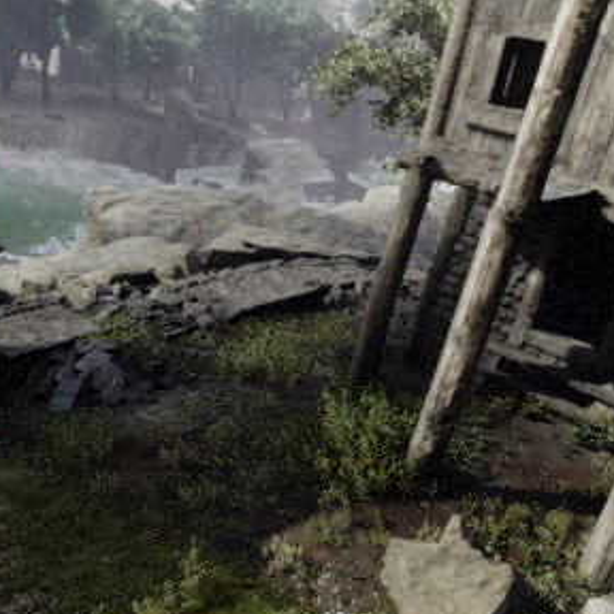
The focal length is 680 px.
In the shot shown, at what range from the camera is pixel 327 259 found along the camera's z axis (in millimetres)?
22361

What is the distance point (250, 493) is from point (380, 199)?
94.0ft

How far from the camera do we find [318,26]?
68.1 metres

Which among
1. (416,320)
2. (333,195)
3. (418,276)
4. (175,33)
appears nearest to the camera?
(416,320)

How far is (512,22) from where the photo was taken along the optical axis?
911 cm

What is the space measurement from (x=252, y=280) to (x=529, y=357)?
805 cm

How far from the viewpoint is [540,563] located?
7164mm

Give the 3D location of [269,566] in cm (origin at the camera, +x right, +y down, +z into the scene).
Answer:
(-37, 260, 686)

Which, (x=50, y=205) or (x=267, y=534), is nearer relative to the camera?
(x=267, y=534)

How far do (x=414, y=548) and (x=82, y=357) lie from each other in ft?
23.4

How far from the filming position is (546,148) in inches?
264

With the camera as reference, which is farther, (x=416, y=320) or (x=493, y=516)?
(x=416, y=320)

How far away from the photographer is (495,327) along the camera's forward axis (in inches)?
490

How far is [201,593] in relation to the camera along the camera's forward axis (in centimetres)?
611

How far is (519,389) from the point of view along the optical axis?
1159 centimetres

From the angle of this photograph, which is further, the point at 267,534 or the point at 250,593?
the point at 267,534

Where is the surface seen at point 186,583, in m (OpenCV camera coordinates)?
(-1.07, 2.47, 6.13)

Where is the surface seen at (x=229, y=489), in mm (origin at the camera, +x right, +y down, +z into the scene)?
(-927, 2192, 8235)

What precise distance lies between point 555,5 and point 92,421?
825cm

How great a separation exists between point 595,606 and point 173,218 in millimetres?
20816

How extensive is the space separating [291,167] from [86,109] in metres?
16.0

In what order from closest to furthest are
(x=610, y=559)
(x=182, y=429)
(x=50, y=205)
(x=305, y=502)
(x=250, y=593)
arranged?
(x=250, y=593) → (x=610, y=559) → (x=305, y=502) → (x=182, y=429) → (x=50, y=205)

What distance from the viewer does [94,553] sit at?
650 centimetres
